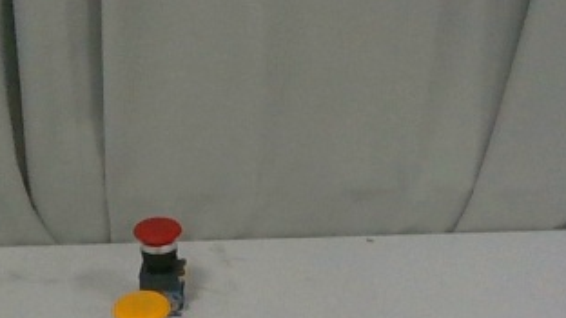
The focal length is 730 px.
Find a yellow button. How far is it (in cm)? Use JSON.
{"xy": [138, 309], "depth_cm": 46.9}
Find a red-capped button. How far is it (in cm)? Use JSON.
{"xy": [155, 231], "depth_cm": 56.8}
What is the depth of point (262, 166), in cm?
65.1
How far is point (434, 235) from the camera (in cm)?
70.3
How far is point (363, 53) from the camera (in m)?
0.59
